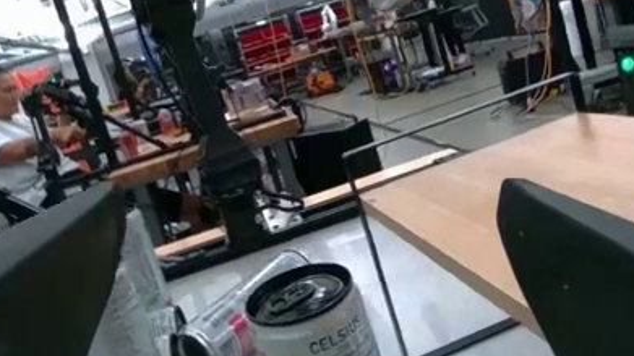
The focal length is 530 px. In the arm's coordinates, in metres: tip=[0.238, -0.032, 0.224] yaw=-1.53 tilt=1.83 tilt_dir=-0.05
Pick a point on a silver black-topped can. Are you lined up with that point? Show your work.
Silver black-topped can: pixel (308, 339)
Going straight down, the gripper lands: below the image
Gap right in the image ≈ -0.019 m
Gap up in the image ≈ 0.114 m
Image right, in the arm's axes = (cos(yaw), sin(yaw)) = (cos(-1.53), sin(-1.53)) = (0.041, -0.999)
Image up, in the arm's axes = (-sin(yaw), cos(yaw)) = (0.999, 0.041)
Move = gap right × image right + gap up × image up = -0.019 × (0.041, -0.999) + 0.114 × (0.999, 0.041) = (0.113, 0.024) m
Target = tip + move = (0.238, -0.032) + (0.113, 0.024) = (0.351, -0.008) m
Length of the move = √(0.113² + 0.024²) = 0.116 m
Lined up (within 0.02 m)? 0.116 ≥ 0.02, so no
